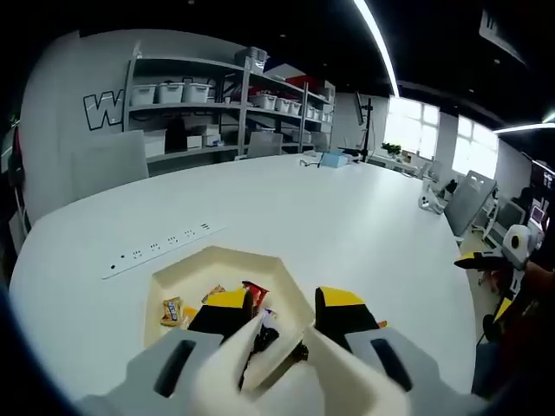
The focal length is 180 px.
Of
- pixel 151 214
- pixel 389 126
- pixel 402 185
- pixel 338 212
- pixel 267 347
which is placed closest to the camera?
pixel 267 347

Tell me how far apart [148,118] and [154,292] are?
7.523ft

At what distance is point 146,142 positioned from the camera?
146.3 cm

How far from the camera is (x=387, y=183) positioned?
0.913 metres

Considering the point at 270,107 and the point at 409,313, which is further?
the point at 270,107

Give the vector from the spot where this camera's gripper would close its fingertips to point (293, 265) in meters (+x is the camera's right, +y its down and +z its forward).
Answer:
(0.023, 0.046, 0.175)

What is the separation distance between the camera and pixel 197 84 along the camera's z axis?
1.497 metres

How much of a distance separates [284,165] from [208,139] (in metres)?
1.561

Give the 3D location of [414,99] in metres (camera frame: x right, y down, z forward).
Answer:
(3.664, -3.016, 3.370)

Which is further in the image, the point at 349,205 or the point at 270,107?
the point at 270,107

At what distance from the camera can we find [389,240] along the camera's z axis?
1.249 feet

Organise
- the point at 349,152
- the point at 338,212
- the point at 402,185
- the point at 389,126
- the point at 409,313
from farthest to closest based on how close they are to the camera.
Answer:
1. the point at 389,126
2. the point at 349,152
3. the point at 402,185
4. the point at 338,212
5. the point at 409,313

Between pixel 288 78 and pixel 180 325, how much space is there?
420.0cm

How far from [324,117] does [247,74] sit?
2.355 m

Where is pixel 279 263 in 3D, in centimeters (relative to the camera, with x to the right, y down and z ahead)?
(-0.3, 7.9, 25.3)

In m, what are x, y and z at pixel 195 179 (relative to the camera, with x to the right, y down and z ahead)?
(-0.353, -0.117, 0.689)

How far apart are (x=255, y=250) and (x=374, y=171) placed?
1213mm

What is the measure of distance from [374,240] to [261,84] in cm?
296.4

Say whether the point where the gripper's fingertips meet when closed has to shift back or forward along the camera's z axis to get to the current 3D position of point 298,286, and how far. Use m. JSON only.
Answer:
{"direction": "forward", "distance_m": 0.087}

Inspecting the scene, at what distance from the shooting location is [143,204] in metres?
0.441

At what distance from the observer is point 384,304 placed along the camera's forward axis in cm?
21.7

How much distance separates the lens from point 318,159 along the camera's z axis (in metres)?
1.317

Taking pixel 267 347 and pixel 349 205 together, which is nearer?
pixel 267 347

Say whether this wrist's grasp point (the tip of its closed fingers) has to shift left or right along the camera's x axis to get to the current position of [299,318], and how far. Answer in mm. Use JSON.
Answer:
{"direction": "right", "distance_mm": 24}

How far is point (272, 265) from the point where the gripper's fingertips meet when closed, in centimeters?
13.7

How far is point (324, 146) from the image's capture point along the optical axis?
3.060 metres

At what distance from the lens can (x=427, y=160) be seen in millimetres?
3741
